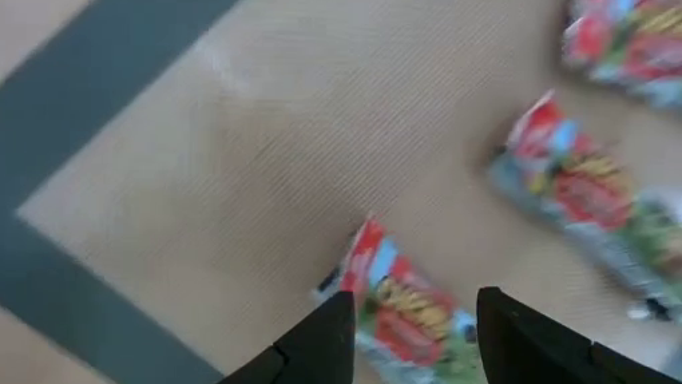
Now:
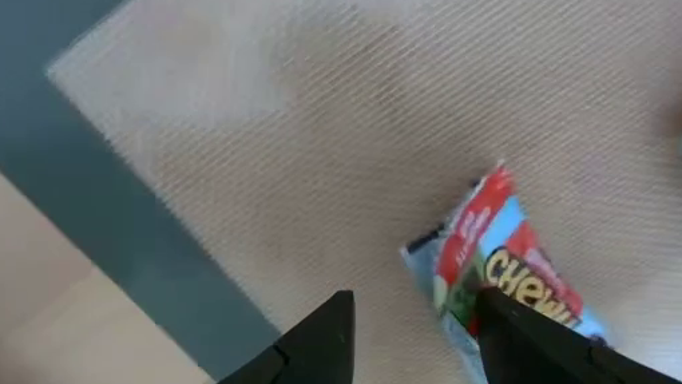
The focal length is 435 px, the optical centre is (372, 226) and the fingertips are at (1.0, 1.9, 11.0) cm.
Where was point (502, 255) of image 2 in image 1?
[387, 282]
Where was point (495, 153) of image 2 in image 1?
[366, 209]
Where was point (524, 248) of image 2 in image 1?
[402, 273]
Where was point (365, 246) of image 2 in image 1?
[283, 293]
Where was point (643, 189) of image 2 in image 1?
[474, 216]
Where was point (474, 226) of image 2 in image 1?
[361, 264]
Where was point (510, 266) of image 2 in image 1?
[394, 289]
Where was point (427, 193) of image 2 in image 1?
[322, 247]
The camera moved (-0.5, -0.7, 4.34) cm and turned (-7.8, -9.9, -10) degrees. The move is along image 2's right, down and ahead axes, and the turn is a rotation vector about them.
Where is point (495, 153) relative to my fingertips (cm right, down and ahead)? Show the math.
Same point in image 1: (366, 209)
Lens distortion: small
Without the rotation = (366, 209) rotated by (7.8, 9.9, 10) degrees = (450, 154)
Disparity in x = 450 - 495 = -45 px
Pixels from centre = 450 - 372 = 78 px
Depth = (focal length · move right - pixels from centre · move ahead) / disparity = (435 · (-0.5) - 78 · 4.34) / (-45) = (-217.5 - 338.52) / (-45) = -556.02 / (-45) = 12.4 cm
Right of the camera = (x - centre x) · depth / focal length = (495 - 372) · 12.4 / 435 = 3.5 cm
Down from the camera = (y - centre y) · depth / focal length = (153 - 226) · 12.4 / 435 = -2.1 cm
Offset = (right, down, depth) - fingertips = (3.5, -2.1, 12.4) - (1.0, 1.9, 11.0) = (2.5, -4.0, 1.4) cm
Between the fingers? no
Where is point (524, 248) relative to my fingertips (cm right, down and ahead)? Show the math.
Same point in image 1: (402, 273)
Lens distortion: small
Without the rotation = (402, 273) rotated by (7.8, 9.9, 10) degrees = (475, 225)
Disparity in x = 475 - 524 = -49 px
Pixels from centre = 475 - 372 = 103 px
Depth = (focal length · move right - pixels from centre · move ahead) / disparity = (435 · (-0.5) - 103 · 4.34) / (-49) = (-217.5 - 447.02) / (-49) = -664.52 / (-49) = 13.6 cm
Right of the camera = (x - centre x) · depth / focal length = (524 - 372) · 13.6 / 435 = 4.8 cm
Down from the camera = (y - centre y) · depth / focal length = (248 - 226) · 13.6 / 435 = 0.7 cm
Offset = (right, down, depth) - fingertips = (4.8, 0.7, 13.6) - (1.0, 1.9, 11.0) = (3.8, -1.2, 2.6) cm
Between the fingers? no
